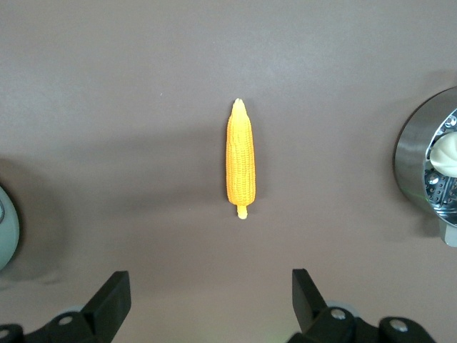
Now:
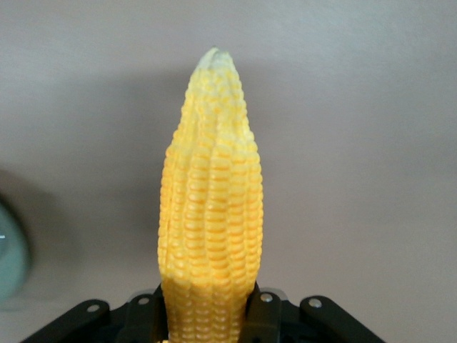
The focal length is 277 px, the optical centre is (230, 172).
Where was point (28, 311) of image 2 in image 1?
[14, 288]
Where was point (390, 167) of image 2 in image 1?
[286, 134]
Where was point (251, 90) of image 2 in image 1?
[186, 86]
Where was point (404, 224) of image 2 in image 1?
[304, 177]
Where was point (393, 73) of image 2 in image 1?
[275, 70]
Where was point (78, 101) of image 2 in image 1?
[65, 100]
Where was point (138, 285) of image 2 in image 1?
[111, 250]
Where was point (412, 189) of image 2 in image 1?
[304, 149]
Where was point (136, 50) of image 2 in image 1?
[106, 63]
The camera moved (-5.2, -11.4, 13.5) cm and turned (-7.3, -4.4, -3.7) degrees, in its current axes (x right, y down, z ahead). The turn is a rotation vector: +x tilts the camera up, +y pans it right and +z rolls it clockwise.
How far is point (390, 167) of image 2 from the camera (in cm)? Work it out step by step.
In image 1: (286, 134)
Lens distortion: small
Corrected for the turn = (286, 134) rotated by (7.3, 4.4, 3.7) degrees = (314, 101)
Disparity in x = 314 - 390 = -76 px
Pixels from centre = 314 - 230 = 84 px
Depth = (focal length · move right - pixels from centre · move ahead) / disparity = (277 · (-5.2) - 84 · 13.5) / (-76) = (-1440.4 - 1134) / (-76) = -2574.4 / (-76) = 33.9 cm
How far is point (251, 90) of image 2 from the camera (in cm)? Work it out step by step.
In image 1: (186, 86)
Lens distortion: small
Corrected for the turn = (186, 86) rotated by (7.3, 4.4, 3.7) degrees = (213, 44)
Disparity in y = 44 - 90 = -46 px
Pixels from centre = 44 - 172 = -128 px
Depth = (focal length · move down - pixels from centre · move ahead) / disparity = (277 · (-11.4) - (-128) · 13.5) / (-46) = (-3157.8 - (-1728)) / (-46) = -1429.8 / (-46) = 31.1 cm
